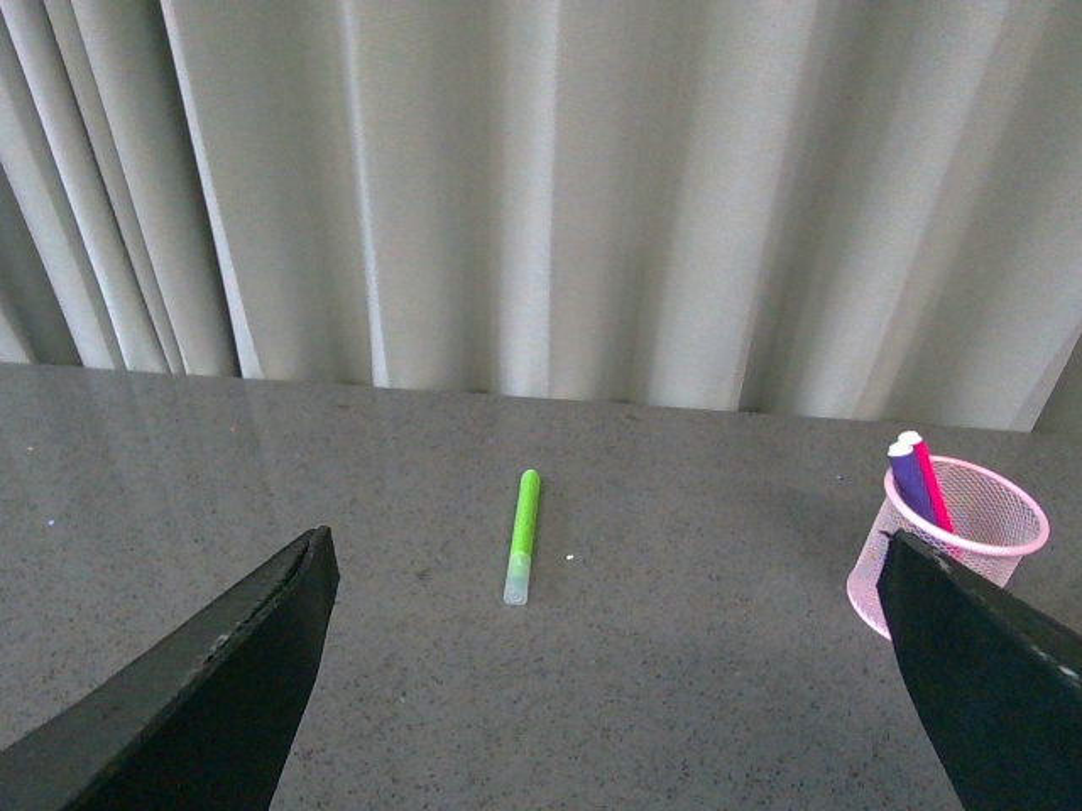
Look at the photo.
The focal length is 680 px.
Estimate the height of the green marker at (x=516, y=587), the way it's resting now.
0.7 inches
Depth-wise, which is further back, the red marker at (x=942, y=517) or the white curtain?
the white curtain
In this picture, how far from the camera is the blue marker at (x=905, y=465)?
15.8 inches
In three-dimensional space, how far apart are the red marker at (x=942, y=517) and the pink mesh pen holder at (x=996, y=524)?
2.2 inches
